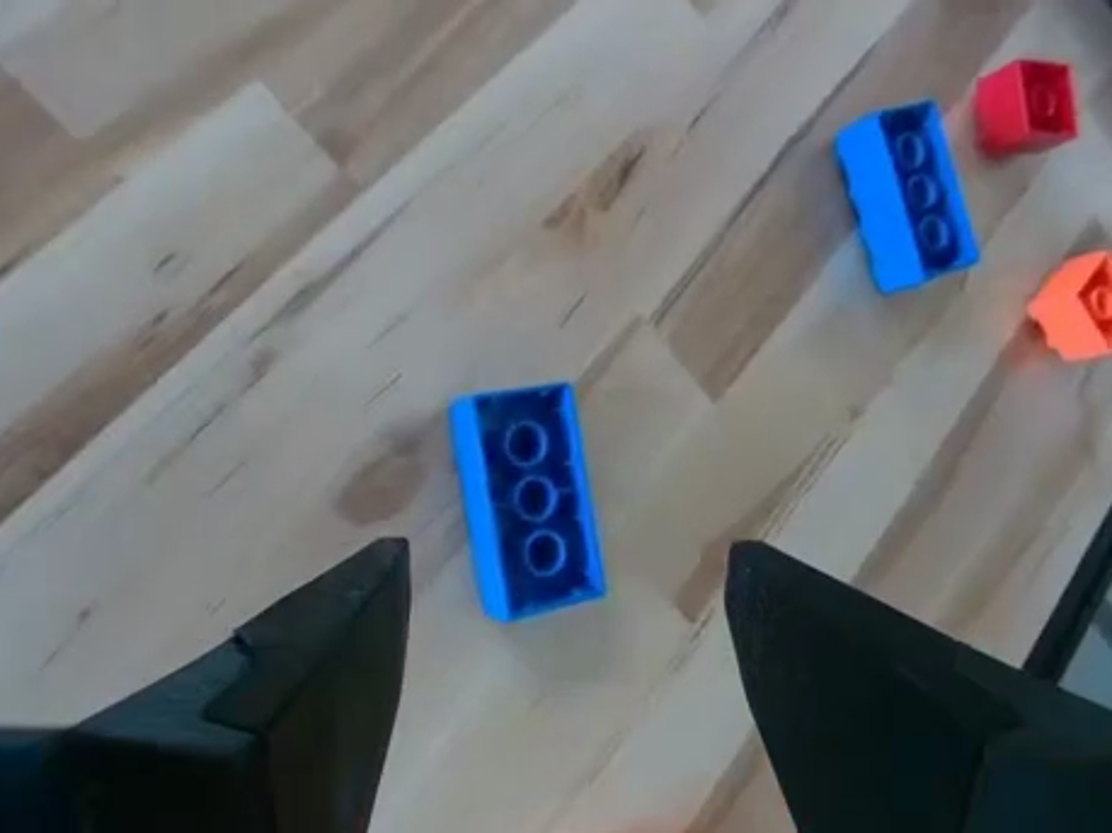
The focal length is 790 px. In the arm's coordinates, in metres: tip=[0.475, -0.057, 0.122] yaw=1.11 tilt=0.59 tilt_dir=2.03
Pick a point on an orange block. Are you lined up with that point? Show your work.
Orange block: at (1084, 306)
Spot straight below the gripper: (380, 552)
Offset right in the image ~ 0.291 m
Offset up in the image ~ 0.098 m
Image right, in the arm's axes = (cos(yaw), sin(yaw)) = (cos(1.11), sin(1.11)) = (0.445, 0.896)
Image up, in the arm's axes = (-sin(yaw), cos(yaw)) = (-0.896, 0.445)
Move = offset right * image right + offset up * image up = 0.291 * (0.445, 0.896) + 0.098 * (-0.896, 0.445) = (0.042, 0.304) m
Goal = tip + move = (0.475, -0.057) + (0.042, 0.304) = (0.517, 0.247) m
Length of the move = sqrt(0.042**2 + 0.304**2) = 0.307 m
Lined up (within 0.02 m)? 0.307 >= 0.02, so no
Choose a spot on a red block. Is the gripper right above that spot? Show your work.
Red block: at (1025, 100)
Spot straight below the gripper: (380, 552)
Offset right in the image ~ 0.259 m
Offset up in the image ~ 0.181 m
Image right, in the arm's axes = (cos(yaw), sin(yaw)) = (cos(1.11), sin(1.11)) = (0.445, 0.896)
Image up, in the arm's axes = (-sin(yaw), cos(yaw)) = (-0.896, 0.445)
Move = offset right * image right + offset up * image up = 0.259 * (0.445, 0.896) + 0.181 * (-0.896, 0.445) = (-0.047, 0.313) m
Goal = tip + move = (0.475, -0.057) + (-0.047, 0.313) = (0.428, 0.256) m
Length of the move = sqrt((-0.047)**2 + 0.313**2) = 0.317 m
Lined up (within 0.02 m)? 0.317 >= 0.02, so no
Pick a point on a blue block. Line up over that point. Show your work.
Blue block: at (519, 461)
Spot straight below the gripper: (380, 552)
Offset right in the image ~ 0.036 m
Offset up in the image ~ 0.027 m
Image right, in the arm's axes = (cos(yaw), sin(yaw)) = (cos(1.11), sin(1.11)) = (0.445, 0.896)
Image up, in the arm's axes = (-sin(yaw), cos(yaw)) = (-0.896, 0.445)
Move = offset right * image right + offset up * image up = 0.036 * (0.445, 0.896) + 0.027 * (-0.896, 0.445) = (-0.008, 0.044) m
Goal = tip + move = (0.475, -0.057) + (-0.008, 0.044) = (0.467, -0.013) m
Length of the move = sqrt((-0.008)**2 + 0.044**2) = 0.045 m
Lined up to begin with (within 0.02 m)? 0.045 >= 0.02, so no
